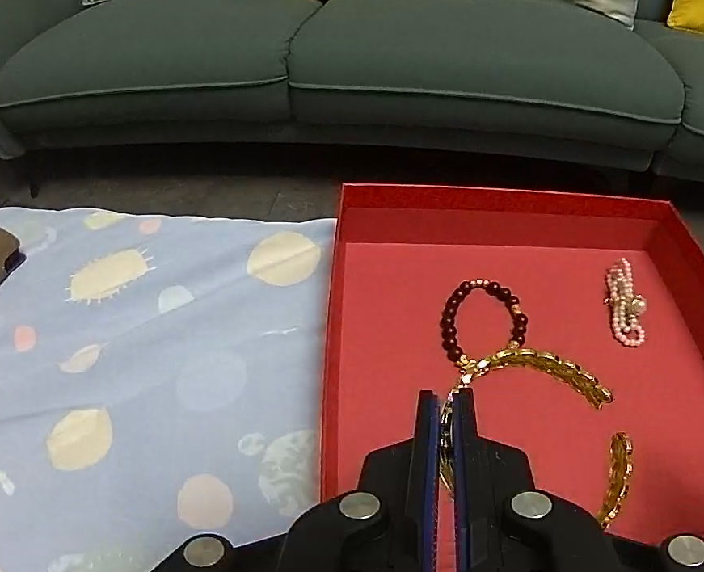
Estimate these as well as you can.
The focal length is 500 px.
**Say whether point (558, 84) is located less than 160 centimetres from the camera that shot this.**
Yes

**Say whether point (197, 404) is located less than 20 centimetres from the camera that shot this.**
No

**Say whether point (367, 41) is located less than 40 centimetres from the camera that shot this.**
No

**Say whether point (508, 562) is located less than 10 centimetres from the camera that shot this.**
Yes

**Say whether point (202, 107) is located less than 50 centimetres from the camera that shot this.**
No

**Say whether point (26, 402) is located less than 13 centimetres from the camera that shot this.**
No

